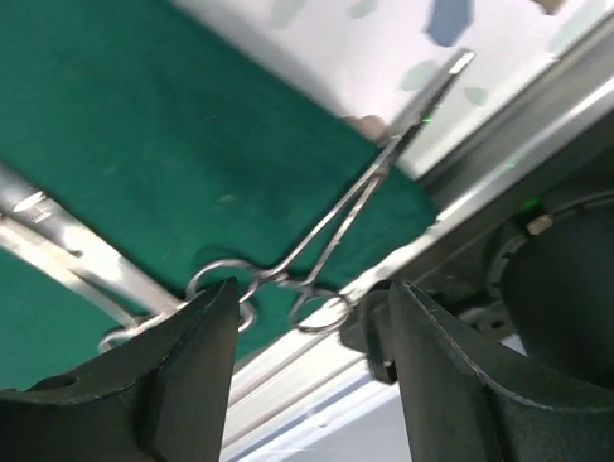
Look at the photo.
i need the depth for the surface at x=362, y=361
=> 0.252 m
Measure the surface at x=509, y=311 to the surface at x=373, y=81, straight line.
=> 0.089 m
Which is the more distant of the surface at x=509, y=311 and the surface at x=373, y=81?
=> the surface at x=509, y=311
Which of these is closer to the viewer: the surface at x=588, y=192 or the surface at x=531, y=22?
=> the surface at x=531, y=22
depth of the surface at x=531, y=337
=> 0.151 m
Now find how far the surface at x=588, y=192 is from the surface at x=362, y=361.
=> 0.138 m
How far is the surface at x=91, y=148 away from the surface at x=531, y=22?
=> 0.124 m
how far away is the surface at x=91, y=148 from the camera in this shot
=> 0.141 m
